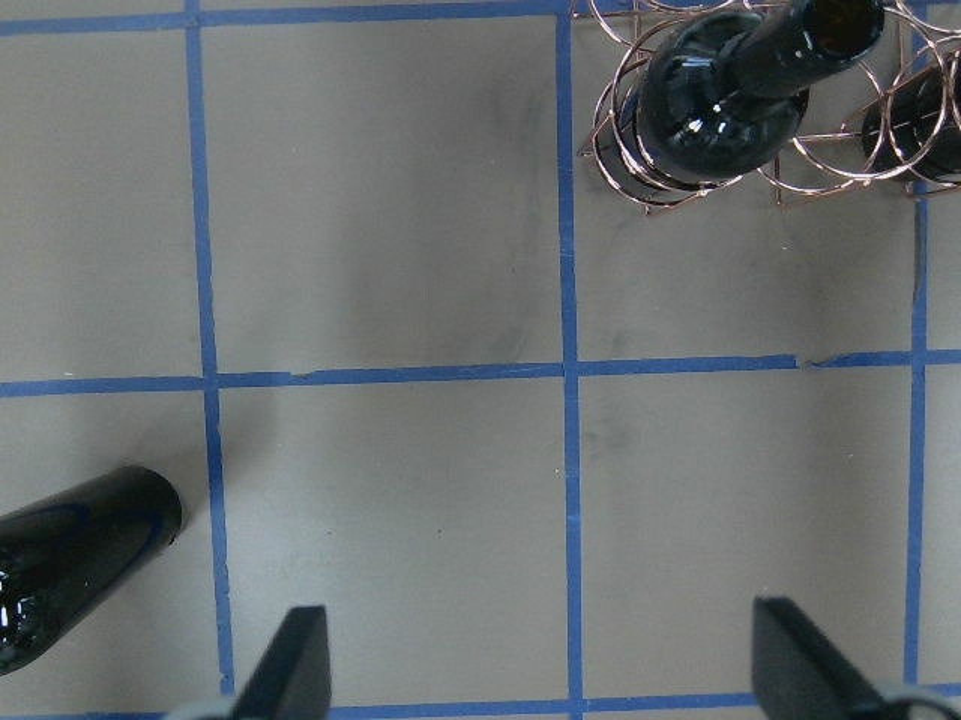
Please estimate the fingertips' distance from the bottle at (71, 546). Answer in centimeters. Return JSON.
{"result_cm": 30.0}

